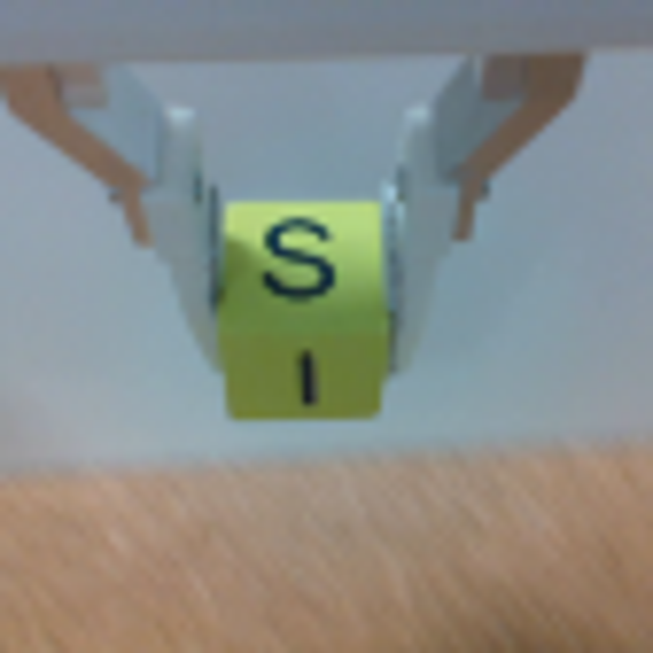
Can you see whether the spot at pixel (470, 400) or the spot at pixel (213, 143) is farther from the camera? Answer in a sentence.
My answer is the spot at pixel (470, 400).
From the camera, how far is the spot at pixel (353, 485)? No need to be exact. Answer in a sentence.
It's 0.35 meters away.
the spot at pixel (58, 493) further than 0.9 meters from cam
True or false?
false
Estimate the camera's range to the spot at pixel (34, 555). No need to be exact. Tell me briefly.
Approximately 0.34 meters.
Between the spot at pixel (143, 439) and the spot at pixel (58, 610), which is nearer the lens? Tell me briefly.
The spot at pixel (58, 610), I think.
